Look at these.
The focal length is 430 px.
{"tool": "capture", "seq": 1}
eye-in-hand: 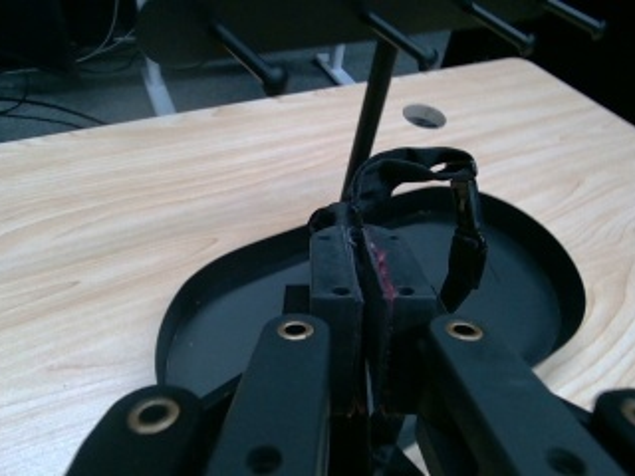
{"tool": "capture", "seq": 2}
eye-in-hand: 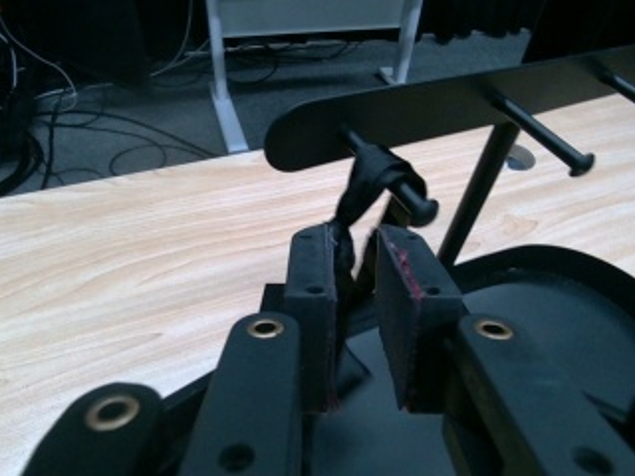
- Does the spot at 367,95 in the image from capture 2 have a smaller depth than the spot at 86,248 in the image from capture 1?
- Yes
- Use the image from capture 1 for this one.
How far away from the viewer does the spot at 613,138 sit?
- 503 mm
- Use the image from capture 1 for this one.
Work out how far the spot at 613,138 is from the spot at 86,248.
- 562 mm
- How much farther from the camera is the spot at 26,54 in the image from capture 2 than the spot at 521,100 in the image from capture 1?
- 960 mm
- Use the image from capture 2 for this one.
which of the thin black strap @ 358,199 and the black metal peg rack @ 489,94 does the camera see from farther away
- The black metal peg rack
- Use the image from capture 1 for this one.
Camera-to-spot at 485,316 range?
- 308 mm
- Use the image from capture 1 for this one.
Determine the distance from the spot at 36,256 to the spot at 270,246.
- 164 mm
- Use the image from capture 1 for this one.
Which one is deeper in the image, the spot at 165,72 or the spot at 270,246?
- The spot at 165,72
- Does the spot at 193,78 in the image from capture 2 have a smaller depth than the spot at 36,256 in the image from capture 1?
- No
